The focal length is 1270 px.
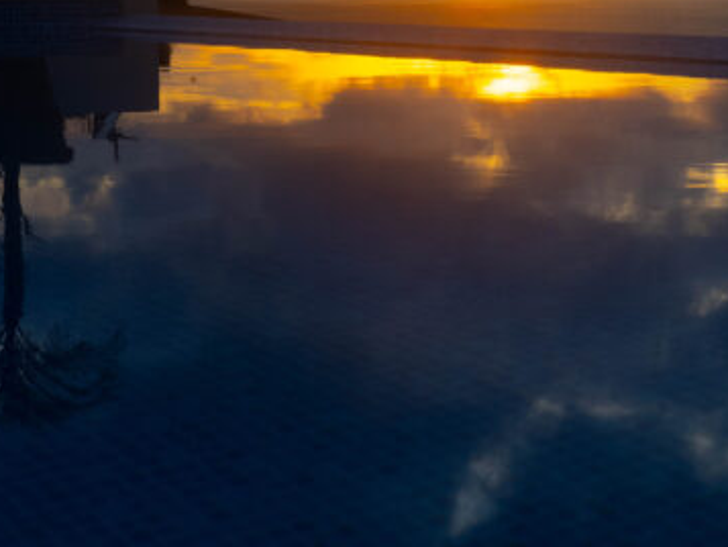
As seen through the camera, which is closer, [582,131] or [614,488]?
[614,488]

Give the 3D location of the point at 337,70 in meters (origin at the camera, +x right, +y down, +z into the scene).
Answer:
(-0.31, -2.40, 15.06)

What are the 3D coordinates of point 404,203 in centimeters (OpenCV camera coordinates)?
(22, -38, 689)

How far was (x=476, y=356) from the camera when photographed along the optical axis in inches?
163

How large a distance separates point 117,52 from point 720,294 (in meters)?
13.0

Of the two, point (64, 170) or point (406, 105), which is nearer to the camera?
point (64, 170)

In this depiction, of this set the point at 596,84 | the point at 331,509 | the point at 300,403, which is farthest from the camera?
the point at 596,84

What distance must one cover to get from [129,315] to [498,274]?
4.84ft

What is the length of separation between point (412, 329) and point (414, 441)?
42.2 inches

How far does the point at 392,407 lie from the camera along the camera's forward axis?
3.70 metres

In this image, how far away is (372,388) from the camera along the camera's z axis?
387cm

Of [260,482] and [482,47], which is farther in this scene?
[482,47]

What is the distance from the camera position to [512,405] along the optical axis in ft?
12.1

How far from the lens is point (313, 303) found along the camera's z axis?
4.87 meters

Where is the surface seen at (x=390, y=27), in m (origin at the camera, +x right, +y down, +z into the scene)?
(0.41, -3.86, 19.84)

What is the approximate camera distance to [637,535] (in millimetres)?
2836

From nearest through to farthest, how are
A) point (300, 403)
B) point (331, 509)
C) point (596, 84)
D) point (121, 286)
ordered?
point (331, 509) < point (300, 403) < point (121, 286) < point (596, 84)

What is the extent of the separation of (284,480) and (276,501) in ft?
0.42

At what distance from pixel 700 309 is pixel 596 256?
3.08 ft

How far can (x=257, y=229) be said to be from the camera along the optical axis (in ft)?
20.6

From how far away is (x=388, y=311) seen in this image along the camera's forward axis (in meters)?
4.71

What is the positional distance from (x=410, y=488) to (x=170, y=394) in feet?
3.33

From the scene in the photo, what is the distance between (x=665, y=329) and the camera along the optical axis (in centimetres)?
439
